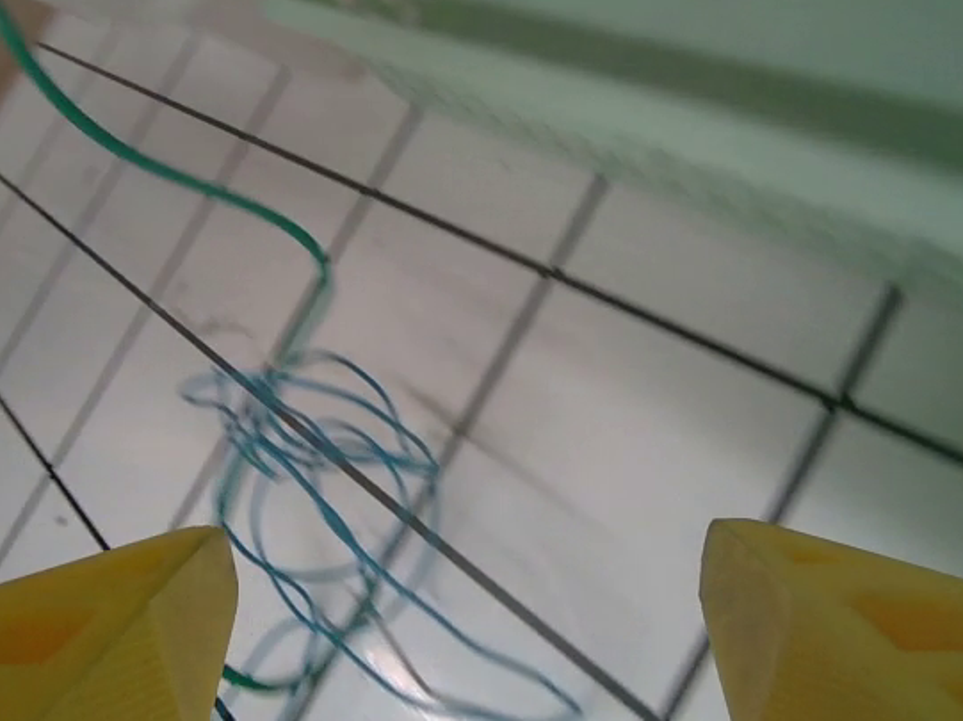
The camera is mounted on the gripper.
Query: tool tip to the pale mint basket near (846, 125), distance please
In metres, please. No need to be exact.
Result: 0.19 m
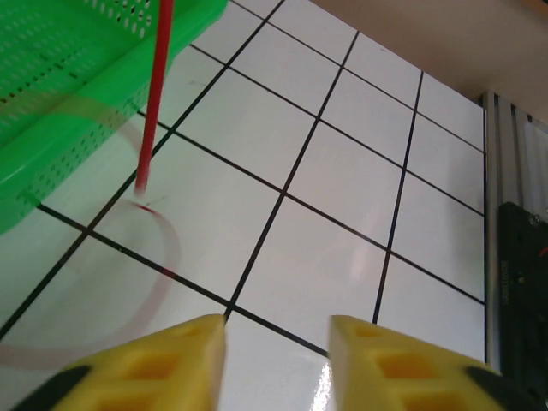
Query: tool tip to the bright green basket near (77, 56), distance please
In metres, please. No need to be exact.
Result: 0.27 m
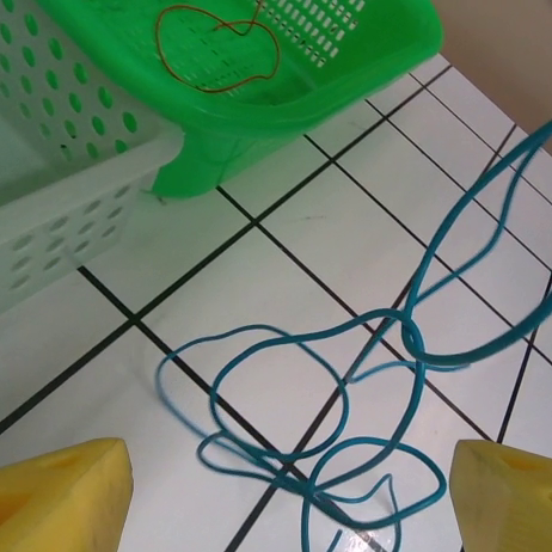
Query: tool tip to the white basket near (30, 154), distance please
In metres, please. No need to be exact.
Result: 0.22 m
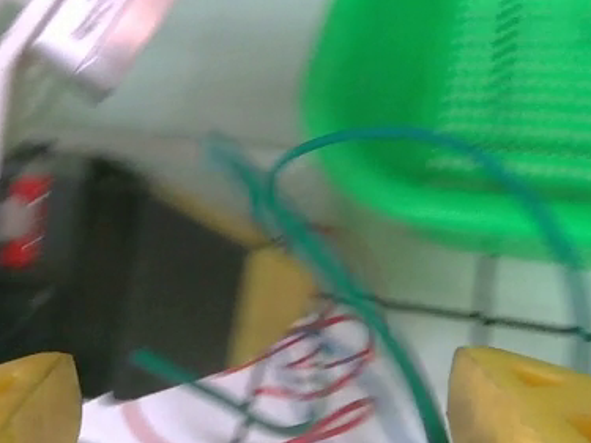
Query: tool tip to the bright green basket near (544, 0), distance please
In metres, please. No need to be exact.
Result: 0.37 m
